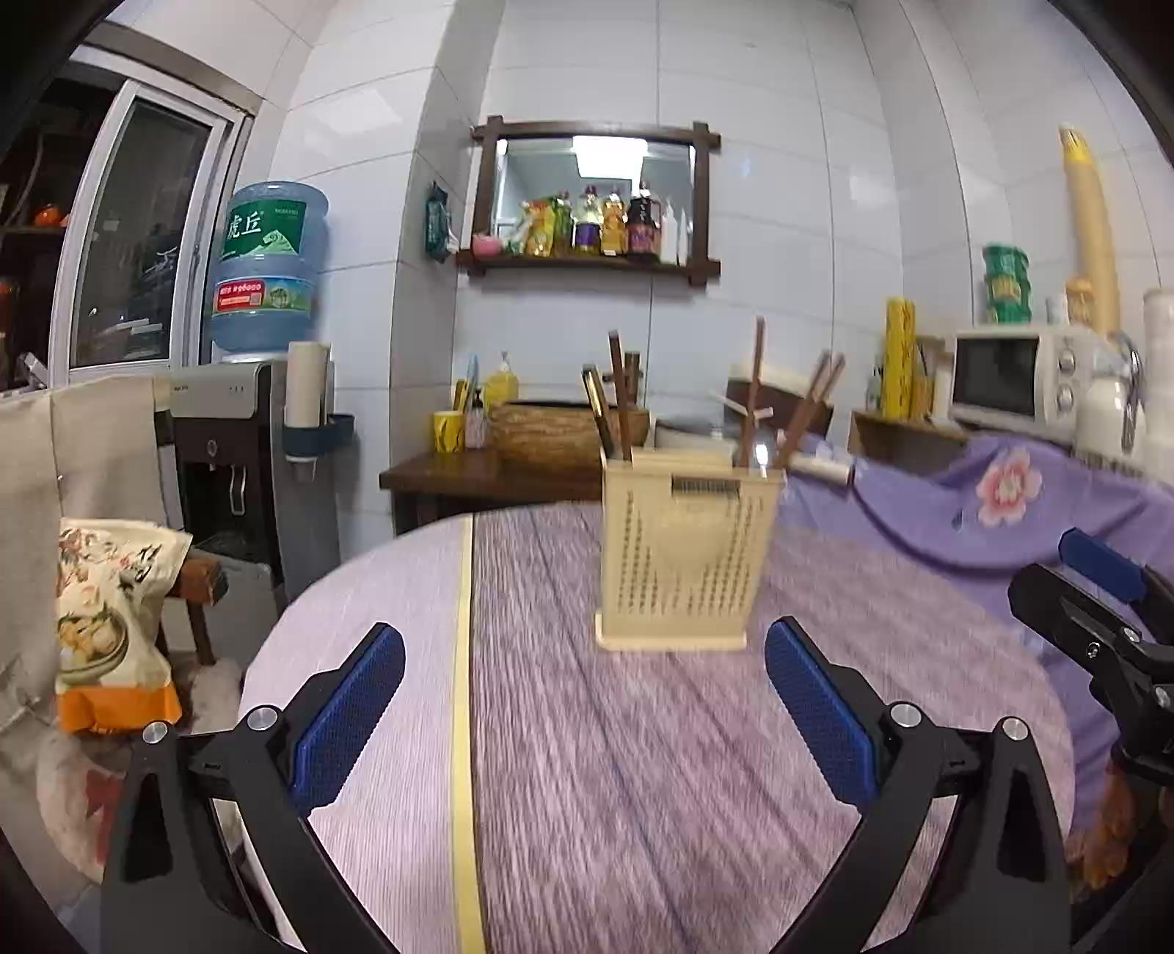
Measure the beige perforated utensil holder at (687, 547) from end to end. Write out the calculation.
Physical size ≈ 17.3 cm
Opposite edges: (684, 651), (694, 452)
Size in the image = √((694 − 684)² + (651 − 452)²) = 199 px
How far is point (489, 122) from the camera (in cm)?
106.4
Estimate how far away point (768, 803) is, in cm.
19.8
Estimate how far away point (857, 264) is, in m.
1.155
